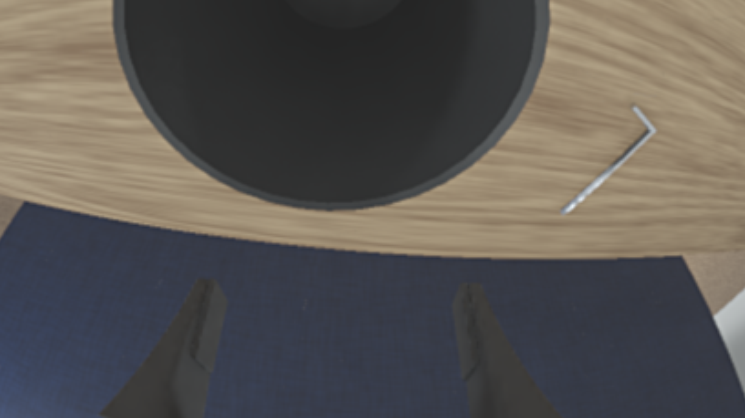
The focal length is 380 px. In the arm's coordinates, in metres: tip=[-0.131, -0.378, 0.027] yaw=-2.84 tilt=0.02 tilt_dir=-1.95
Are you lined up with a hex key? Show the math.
Hex key: at (618, 161)
Going straight down, the gripper lands at: (344, 138)
Gap right in the image ≈ 0.164 m
Gap up in the image ≈ -0.014 m
Image right, in the arm's axes = (cos(yaw), sin(yaw)) = (cos(-2.84), sin(-2.84)) = (-0.955, -0.297)
Image up, in the arm's axes = (-sin(yaw), cos(yaw)) = (0.297, -0.955)
Move = gap right × image right + gap up × image up = 0.164 × (-0.955, -0.297) + (-0.014) × (0.297, -0.955) = (-0.161, -0.035) m
Target = tip + move = (-0.131, -0.378) + (-0.161, -0.035) = (-0.292, -0.413) m
Length of the move = √((-0.161)² + (-0.035)²) = 0.165 m
Lined up (within 0.02 m)? 0.165 ≥ 0.02, so no
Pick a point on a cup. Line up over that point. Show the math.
Cup: at (331, 8)
Going straight down, the gripper lands at: (344, 138)
Gap right in the image ≈ -0.003 m
Gap up in the image ≈ 0.067 m
Image right, in the arm's axes = (cos(yaw), sin(yaw)) = (cos(-2.84), sin(-2.84)) = (-0.955, -0.297)
Image up, in the arm's axes = (-sin(yaw), cos(yaw)) = (0.297, -0.955)
Move = gap right × image right + gap up × image up = -0.003 × (-0.955, -0.297) + 0.067 × (0.297, -0.955) = (0.023, -0.063) m
Target = tip + move = (-0.131, -0.378) + (0.023, -0.063) = (-0.108, -0.441) m
Length of the move = √(0.023² + (-0.063)²) = 0.067 m
Lined up to begin with (within 0.02 m)? 0.067 ≥ 0.02, so no
